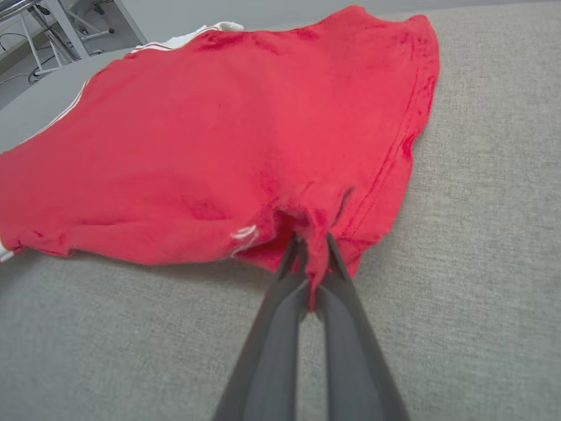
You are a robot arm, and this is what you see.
Operator: Would pixel (x=145, y=306) be farther from the viewpoint than pixel (x=41, y=293)? (yes/no)
Robot: No
Operator: How far back is pixel (x=521, y=28) relative to pixel (x=445, y=175), as seen by the camera? A rough figure will do.
Robot: About 7 centimetres
Operator: Would pixel (x=527, y=89) be farther from the viewpoint than pixel (x=551, y=147)? (yes/no)
Robot: Yes
Operator: What's the camera's distance to pixel (x=160, y=405)? A rough figure will do.
Robot: About 16 centimetres
Operator: Next, the distance between pixel (x=145, y=306) and pixel (x=521, y=28). A rough figure will do.
Robot: About 38 centimetres
